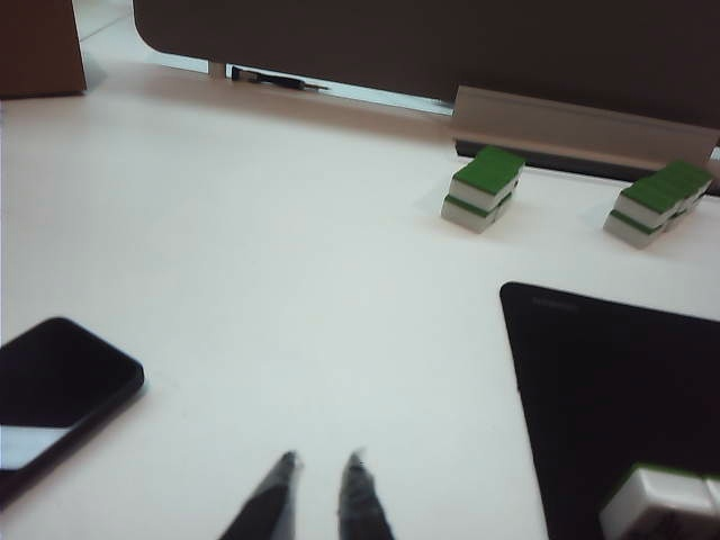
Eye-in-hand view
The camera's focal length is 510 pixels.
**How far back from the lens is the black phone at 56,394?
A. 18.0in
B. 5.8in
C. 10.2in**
C. 10.2in

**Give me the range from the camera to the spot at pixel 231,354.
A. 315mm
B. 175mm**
A. 315mm

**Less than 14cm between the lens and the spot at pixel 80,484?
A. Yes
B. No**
B. No

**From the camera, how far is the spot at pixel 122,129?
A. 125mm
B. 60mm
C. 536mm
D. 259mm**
C. 536mm

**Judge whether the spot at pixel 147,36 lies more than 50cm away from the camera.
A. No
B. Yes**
B. Yes

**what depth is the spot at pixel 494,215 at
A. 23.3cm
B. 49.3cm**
B. 49.3cm

